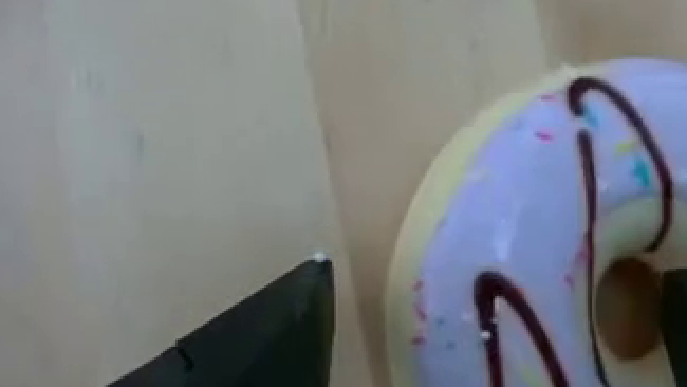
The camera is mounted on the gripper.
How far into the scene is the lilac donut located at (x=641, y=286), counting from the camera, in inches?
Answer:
around 4.0 in
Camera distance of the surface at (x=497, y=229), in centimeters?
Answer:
around 9.2 cm
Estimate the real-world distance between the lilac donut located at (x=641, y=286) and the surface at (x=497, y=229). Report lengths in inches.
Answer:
around 1.1 in
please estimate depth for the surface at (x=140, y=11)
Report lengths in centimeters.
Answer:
around 12.2 cm
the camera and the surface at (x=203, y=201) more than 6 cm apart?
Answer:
yes
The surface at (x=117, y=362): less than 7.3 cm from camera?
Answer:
no
